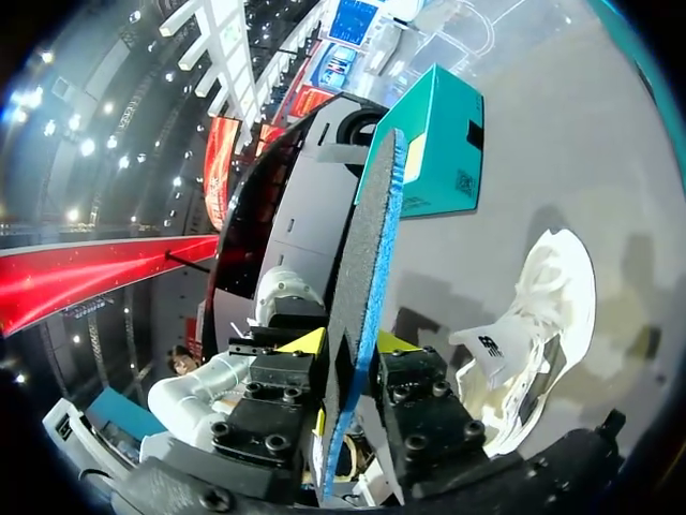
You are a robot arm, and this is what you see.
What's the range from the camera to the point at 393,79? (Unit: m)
3.91 metres
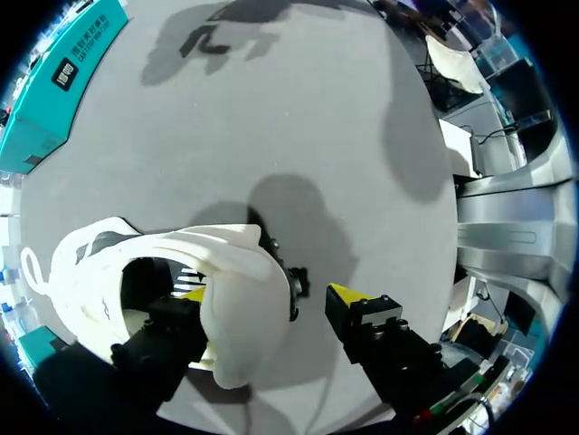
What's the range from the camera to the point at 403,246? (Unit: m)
0.19 metres
